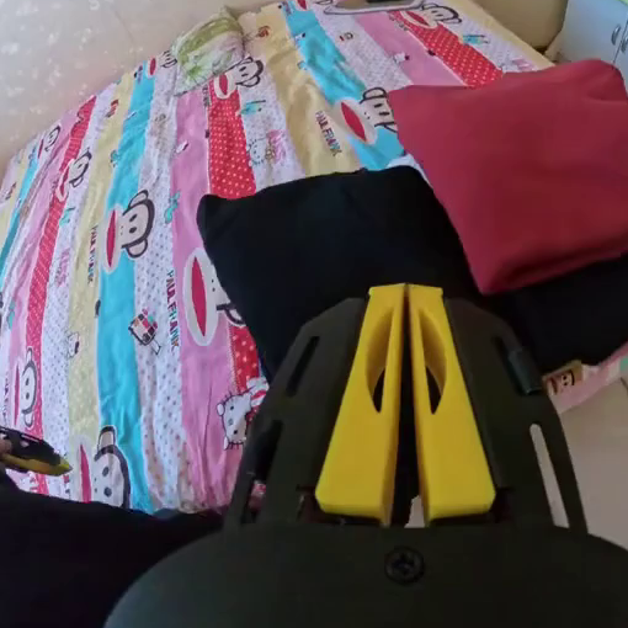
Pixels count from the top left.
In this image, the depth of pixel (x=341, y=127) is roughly 28 inches.
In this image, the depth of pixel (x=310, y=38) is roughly 36 inches.
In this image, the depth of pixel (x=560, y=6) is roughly 42 inches.
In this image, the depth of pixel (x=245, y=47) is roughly 39 inches.
